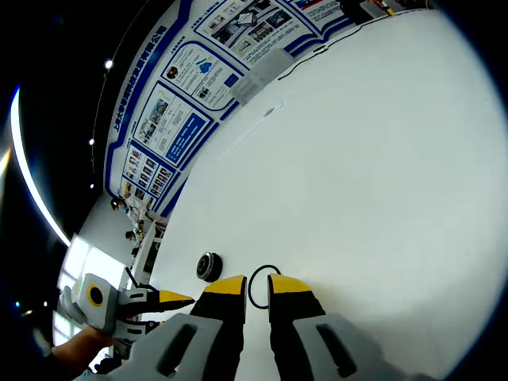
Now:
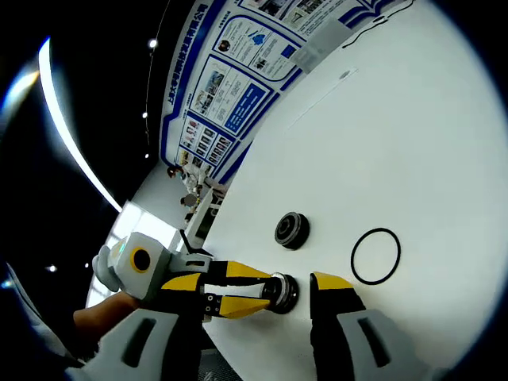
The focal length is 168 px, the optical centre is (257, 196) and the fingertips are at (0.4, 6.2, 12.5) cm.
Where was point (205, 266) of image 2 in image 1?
[144, 296]
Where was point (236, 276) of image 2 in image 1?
[166, 301]
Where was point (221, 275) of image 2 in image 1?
[156, 302]
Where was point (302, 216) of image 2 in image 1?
[215, 255]
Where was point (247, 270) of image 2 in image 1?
[174, 295]
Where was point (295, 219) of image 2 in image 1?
[209, 258]
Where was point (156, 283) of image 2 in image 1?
[111, 315]
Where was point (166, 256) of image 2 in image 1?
[114, 293]
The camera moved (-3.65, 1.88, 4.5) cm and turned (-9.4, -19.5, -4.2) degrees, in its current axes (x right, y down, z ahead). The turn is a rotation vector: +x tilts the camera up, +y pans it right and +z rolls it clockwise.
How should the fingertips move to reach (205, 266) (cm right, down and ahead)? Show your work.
Match in image 1: (144, 296)
Lens distortion: too large to triangulate
Depth by eye ≈ 17.2 cm
Right of the camera ≈ -5.9 cm
Down from the camera ≈ 7.9 cm
From the fingertips = (right, down, depth) - fingertips = (-5.9, 7.9, 17.2) - (0.4, 6.2, 12.5) = (-6.3, 1.7, 4.7) cm
Between the fingers? no
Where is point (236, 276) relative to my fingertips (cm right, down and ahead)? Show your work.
Match in image 1: (166, 301)
Lens distortion: too large to triangulate
Depth by eye ≈ 15.5 cm
Right of the camera ≈ -2.1 cm
Down from the camera ≈ 8.1 cm
From the fingertips = (right, down, depth) - fingertips = (-2.1, 8.1, 15.5) - (0.4, 6.2, 12.5) = (-2.5, 1.9, 3.0) cm
Between the fingers? no
